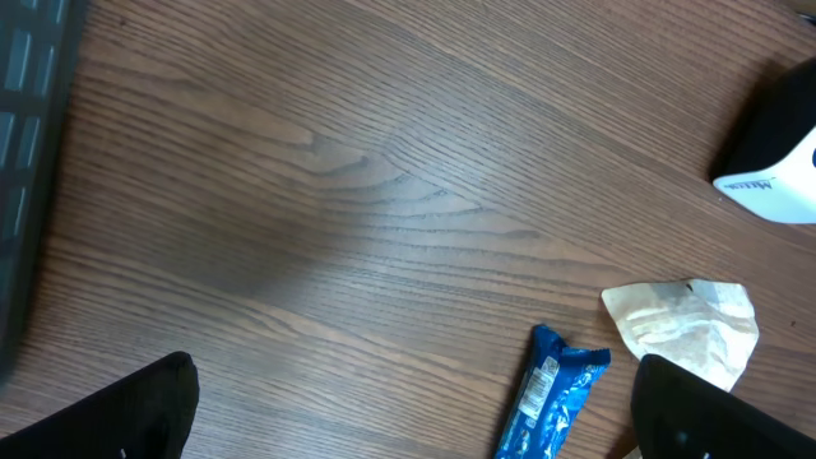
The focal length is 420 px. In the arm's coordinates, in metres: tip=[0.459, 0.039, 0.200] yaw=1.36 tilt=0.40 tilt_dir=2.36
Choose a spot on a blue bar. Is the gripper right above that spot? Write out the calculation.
Blue bar: at (548, 395)
Where the gripper would land: (343, 241)
Gap right in the picture ~ 0.149 m
Gap up in the picture ~ -0.115 m
Picture right, in the arm's axes = (cos(yaw), sin(yaw)) = (cos(1.36), sin(1.36)) = (0.209, 0.978)
Picture up, in the arm's axes = (-sin(yaw), cos(yaw)) = (-0.978, 0.209)
Move = gap right * picture right + gap up * picture up = 0.149 * (0.209, 0.978) + (-0.115) * (-0.978, 0.209) = (0.144, 0.122) m
Goal = tip + move = (0.459, 0.039) + (0.144, 0.122) = (0.603, 0.161) m
Length of the move = sqrt(0.144**2 + 0.122**2) = 0.189 m
Lined up (within 0.02 m)? 0.189 >= 0.02, so no
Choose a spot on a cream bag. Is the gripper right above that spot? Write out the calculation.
Cream bag: at (690, 324)
Where the gripper would land: (343, 241)
Gap right in the picture ~ 0.310 m
Gap up in the picture ~ -0.081 m
Picture right, in the arm's axes = (cos(yaw), sin(yaw)) = (cos(1.36), sin(1.36)) = (0.209, 0.978)
Picture up, in the arm's axes = (-sin(yaw), cos(yaw)) = (-0.978, 0.209)
Move = gap right * picture right + gap up * picture up = 0.310 * (0.209, 0.978) + (-0.081) * (-0.978, 0.209) = (0.144, 0.286) m
Goal = tip + move = (0.459, 0.039) + (0.144, 0.286) = (0.603, 0.325) m
Length of the move = sqrt(0.144**2 + 0.286**2) = 0.320 m
Lined up (within 0.02 m)? 0.320 >= 0.02, so no
